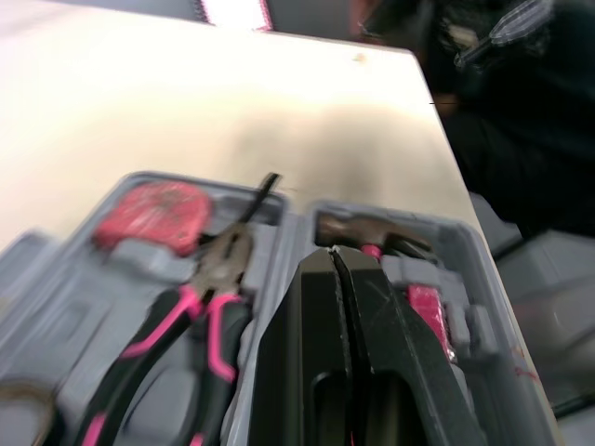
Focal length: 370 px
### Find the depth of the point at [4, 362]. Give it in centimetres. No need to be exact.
About 16cm

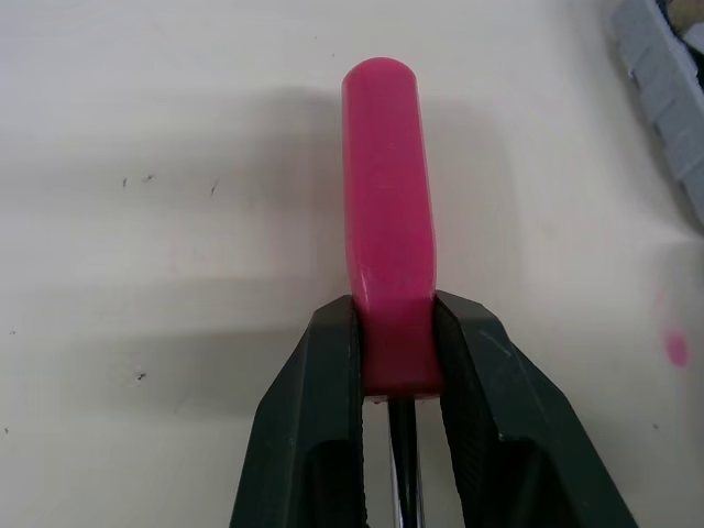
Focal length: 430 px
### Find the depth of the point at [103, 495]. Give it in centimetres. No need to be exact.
About 9cm

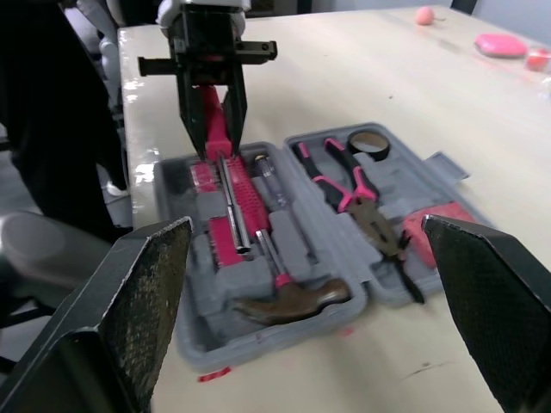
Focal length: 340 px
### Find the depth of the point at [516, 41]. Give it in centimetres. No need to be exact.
About 57cm

